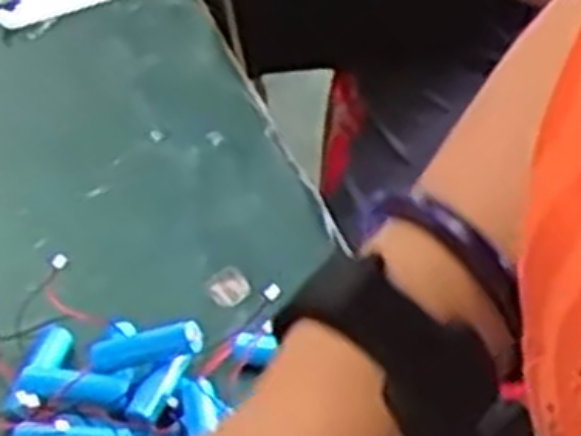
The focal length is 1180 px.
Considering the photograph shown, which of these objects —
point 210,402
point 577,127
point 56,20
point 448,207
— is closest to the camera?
point 577,127

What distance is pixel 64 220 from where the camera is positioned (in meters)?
0.620

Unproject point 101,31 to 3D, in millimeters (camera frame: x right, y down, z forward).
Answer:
(-119, -117, 744)

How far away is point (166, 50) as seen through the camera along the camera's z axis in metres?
0.731

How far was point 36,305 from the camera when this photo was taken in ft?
1.812

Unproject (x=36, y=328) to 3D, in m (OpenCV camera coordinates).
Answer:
(-0.116, 0.050, 0.556)

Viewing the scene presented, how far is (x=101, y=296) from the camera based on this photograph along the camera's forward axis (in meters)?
0.567

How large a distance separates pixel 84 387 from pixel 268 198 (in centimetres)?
15.4

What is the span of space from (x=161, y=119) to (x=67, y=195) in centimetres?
7.2

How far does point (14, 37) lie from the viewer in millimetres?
744

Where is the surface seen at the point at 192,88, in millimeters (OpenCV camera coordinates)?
(-58, -76, 698)

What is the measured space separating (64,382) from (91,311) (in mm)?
44

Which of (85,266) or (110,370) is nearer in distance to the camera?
(110,370)

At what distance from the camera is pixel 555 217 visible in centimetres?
22.5

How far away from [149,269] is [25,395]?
0.095 meters

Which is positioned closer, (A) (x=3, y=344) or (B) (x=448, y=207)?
(B) (x=448, y=207)

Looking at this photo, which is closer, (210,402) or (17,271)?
(210,402)

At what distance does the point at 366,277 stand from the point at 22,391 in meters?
0.251

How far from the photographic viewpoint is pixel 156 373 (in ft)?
1.695

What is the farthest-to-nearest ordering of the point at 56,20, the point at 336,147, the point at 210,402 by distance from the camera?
the point at 336,147 → the point at 56,20 → the point at 210,402

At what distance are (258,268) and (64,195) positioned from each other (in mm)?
117

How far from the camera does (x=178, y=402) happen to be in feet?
1.681

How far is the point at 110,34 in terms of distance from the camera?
0.745 metres
